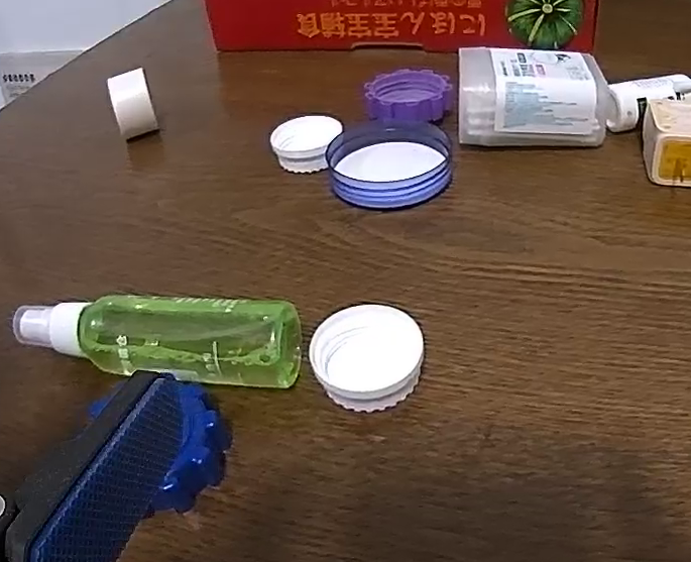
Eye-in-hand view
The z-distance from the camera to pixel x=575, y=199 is 287 millimetres.
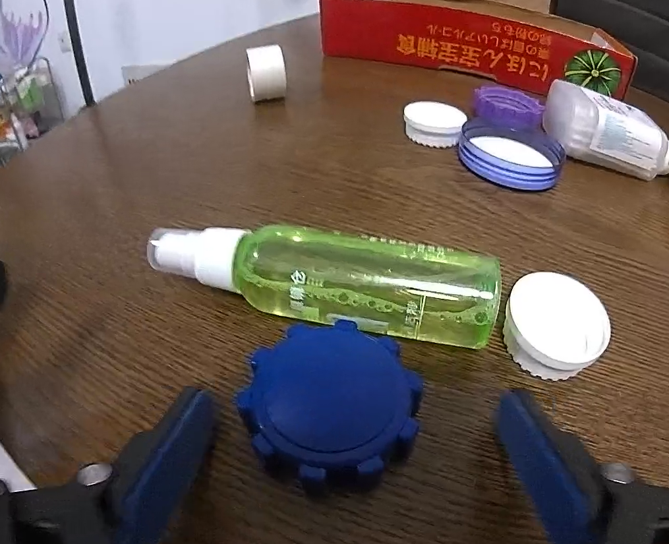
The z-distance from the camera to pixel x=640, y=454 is 97 millimetres.
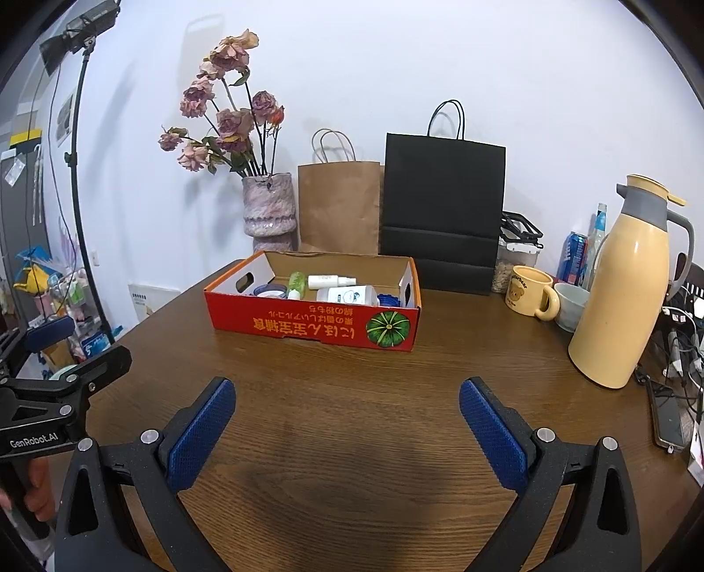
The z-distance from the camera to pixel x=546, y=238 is 547 millimetres.
